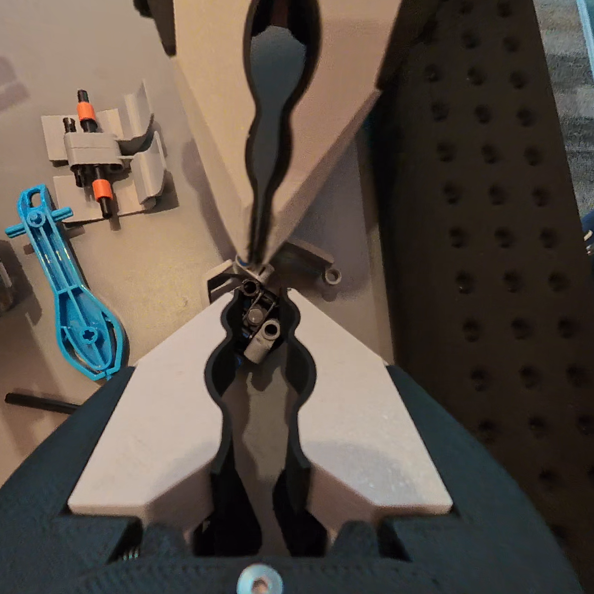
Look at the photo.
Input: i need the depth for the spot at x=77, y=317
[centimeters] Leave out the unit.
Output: 15.3
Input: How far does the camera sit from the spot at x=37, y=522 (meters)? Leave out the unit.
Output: 0.053
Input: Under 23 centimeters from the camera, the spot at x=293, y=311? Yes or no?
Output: Yes.
